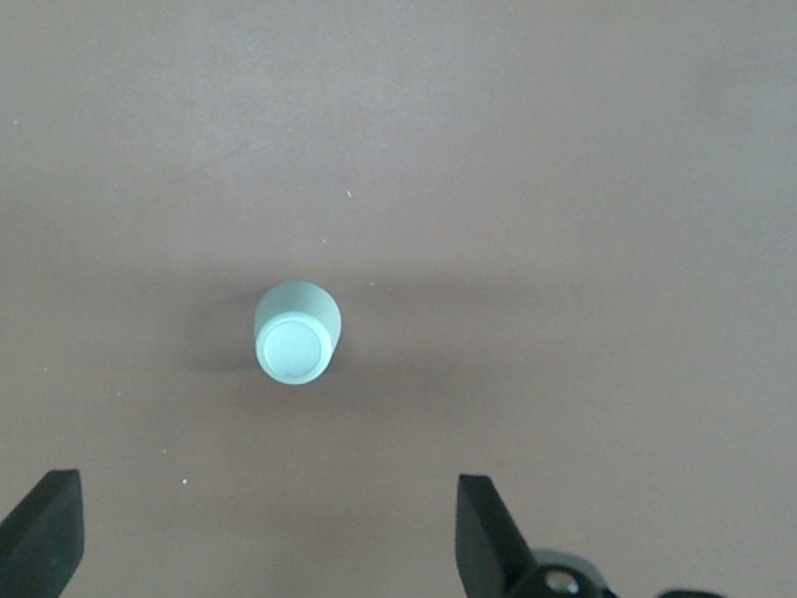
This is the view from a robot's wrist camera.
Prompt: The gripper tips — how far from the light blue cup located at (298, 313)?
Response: 30 cm

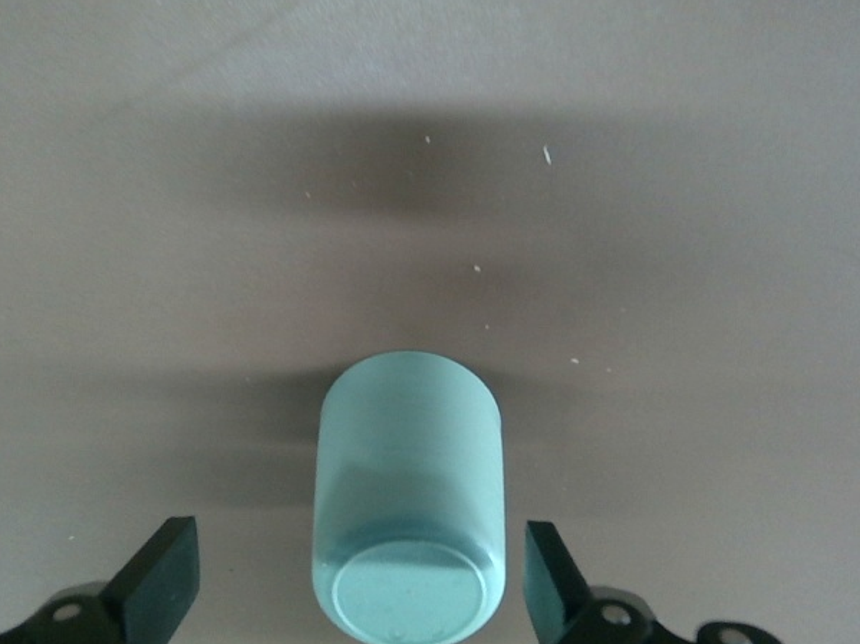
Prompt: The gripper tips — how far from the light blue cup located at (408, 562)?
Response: 2 cm

